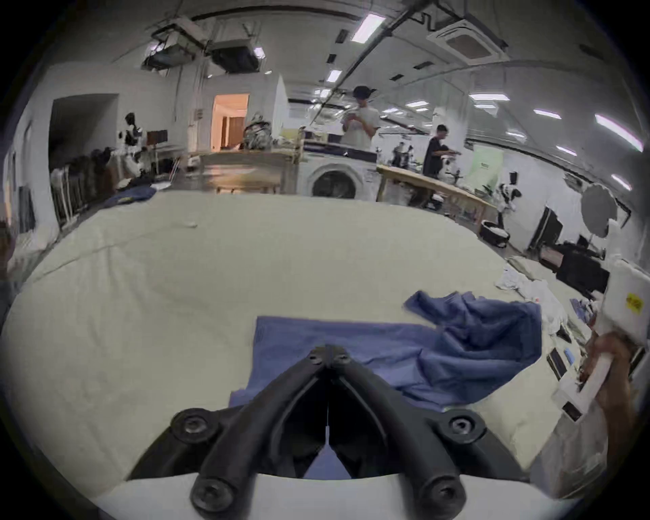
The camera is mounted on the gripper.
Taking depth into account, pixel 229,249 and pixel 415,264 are 49.1 cm apart.
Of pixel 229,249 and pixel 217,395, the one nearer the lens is pixel 217,395.
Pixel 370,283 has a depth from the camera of 40.5 cm.
